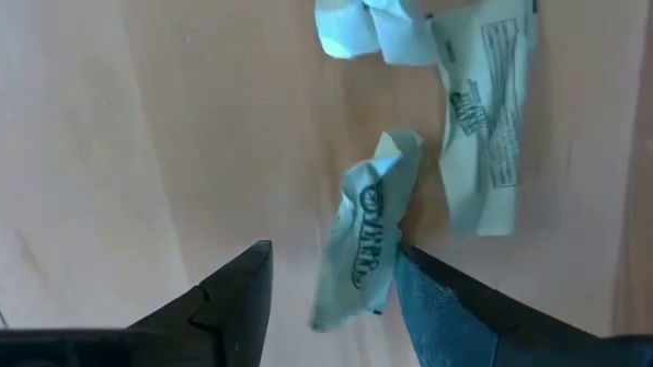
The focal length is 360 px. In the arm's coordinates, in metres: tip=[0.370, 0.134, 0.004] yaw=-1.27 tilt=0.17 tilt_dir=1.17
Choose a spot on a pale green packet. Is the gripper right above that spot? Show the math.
Pale green packet: pixel (485, 33)
Going straight down, the gripper lands at: (340, 262)
Gap right in the image: about 0.034 m
Gap up in the image: about 0.064 m
Image right, in the arm's axes = (cos(yaw), sin(yaw)) = (cos(-1.27), sin(-1.27)) = (0.296, -0.955)
Image up, in the arm's axes = (-sin(yaw), cos(yaw)) = (0.955, 0.296)
Move = gap right * image right + gap up * image up = 0.034 * (0.296, -0.955) + 0.064 * (0.955, 0.296) = (0.071, -0.014) m
Target = tip + move = (0.370, 0.134) + (0.071, -0.014) = (0.441, 0.120) m
Length of the move = sqrt(0.071^2 + (-0.014)^2) = 0.072 m
Lined up (within 0.02 m)? 0.072 >= 0.02, so no
